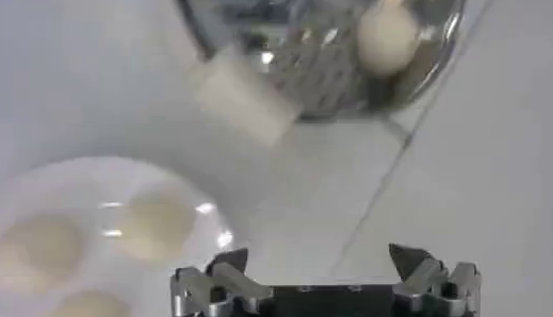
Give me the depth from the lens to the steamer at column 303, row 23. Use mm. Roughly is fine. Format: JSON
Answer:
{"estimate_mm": 359}
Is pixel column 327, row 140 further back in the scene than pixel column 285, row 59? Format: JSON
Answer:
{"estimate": true}
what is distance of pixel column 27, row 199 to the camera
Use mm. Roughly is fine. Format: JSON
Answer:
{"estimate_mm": 384}
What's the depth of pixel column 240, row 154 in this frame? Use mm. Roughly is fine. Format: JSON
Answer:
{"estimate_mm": 493}
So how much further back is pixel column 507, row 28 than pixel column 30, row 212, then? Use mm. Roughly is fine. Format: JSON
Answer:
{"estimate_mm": 267}
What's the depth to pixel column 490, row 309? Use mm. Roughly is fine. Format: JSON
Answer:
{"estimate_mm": 686}
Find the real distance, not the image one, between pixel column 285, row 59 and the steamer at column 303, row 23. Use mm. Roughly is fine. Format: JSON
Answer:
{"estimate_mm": 42}
